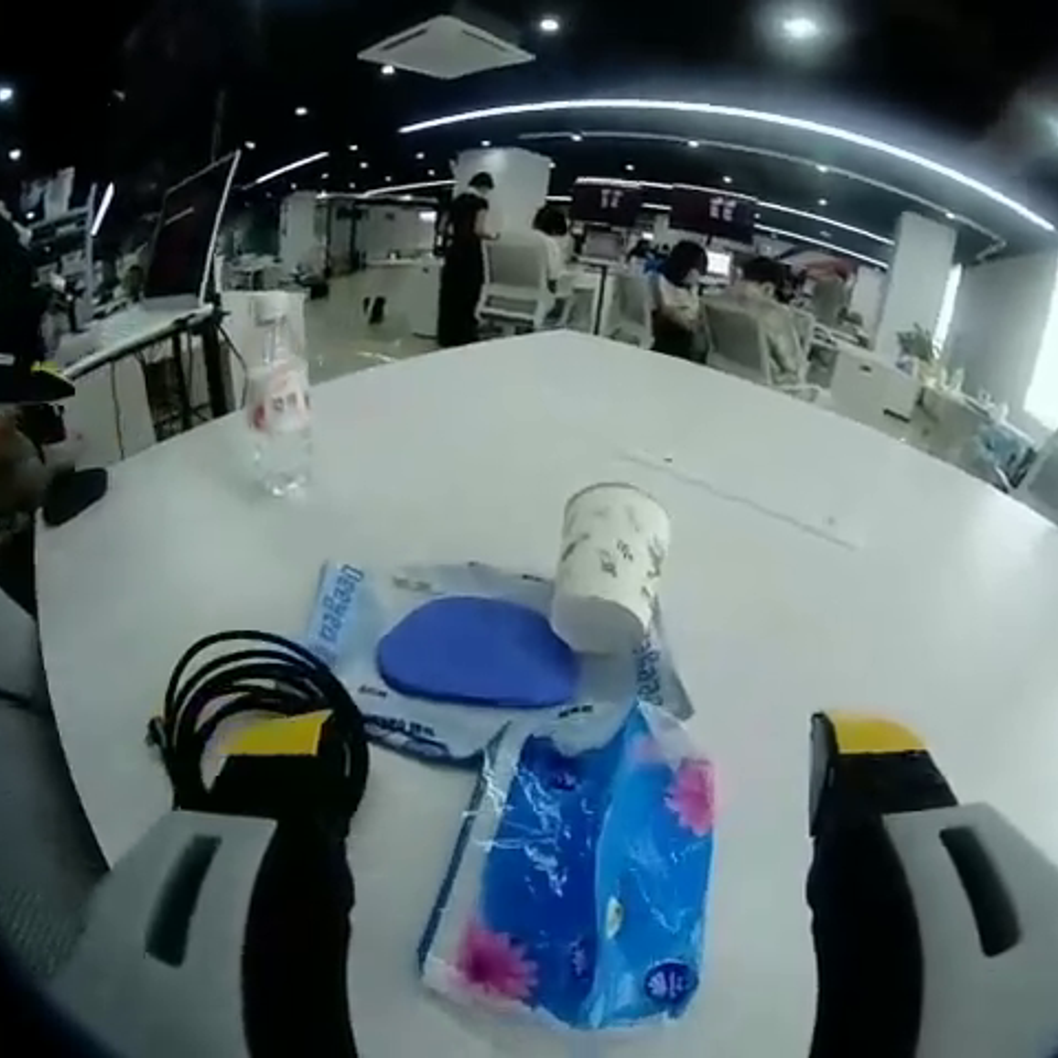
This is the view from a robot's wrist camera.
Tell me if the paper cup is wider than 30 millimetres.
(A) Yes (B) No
A
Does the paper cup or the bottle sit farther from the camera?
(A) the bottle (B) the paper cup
A
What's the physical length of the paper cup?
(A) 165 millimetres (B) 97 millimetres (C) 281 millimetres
B
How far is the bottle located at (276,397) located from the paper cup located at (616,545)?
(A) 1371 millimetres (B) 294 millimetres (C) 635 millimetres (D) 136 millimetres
B
